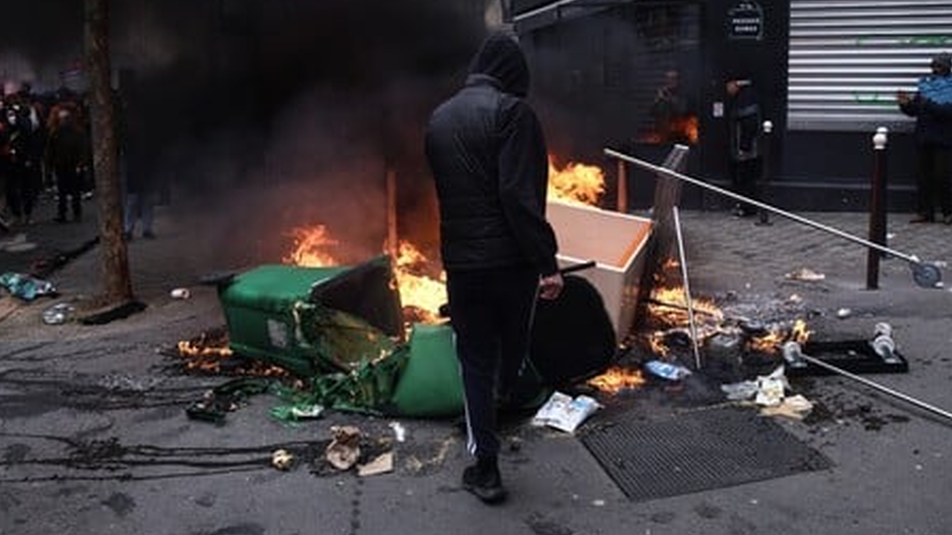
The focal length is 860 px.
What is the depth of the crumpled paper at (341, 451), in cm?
374.9
